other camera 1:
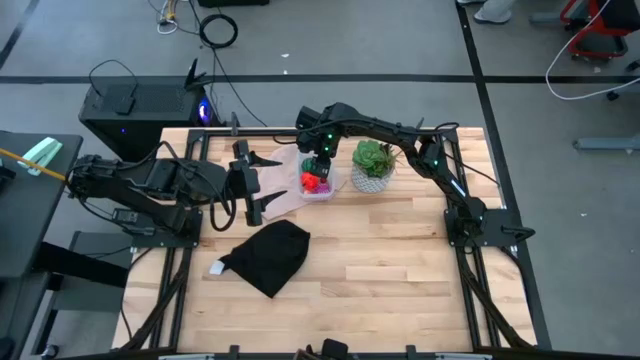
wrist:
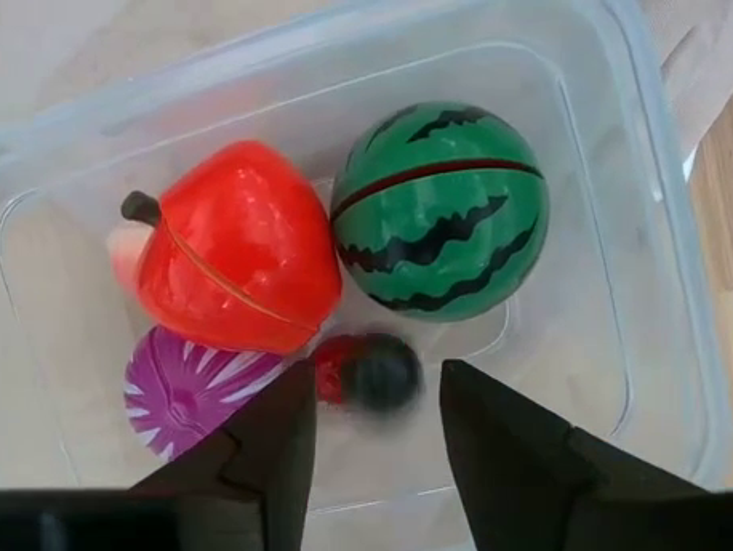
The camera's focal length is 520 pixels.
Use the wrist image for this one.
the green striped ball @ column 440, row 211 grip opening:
0.05 m
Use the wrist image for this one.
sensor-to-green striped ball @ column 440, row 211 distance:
0.12 m
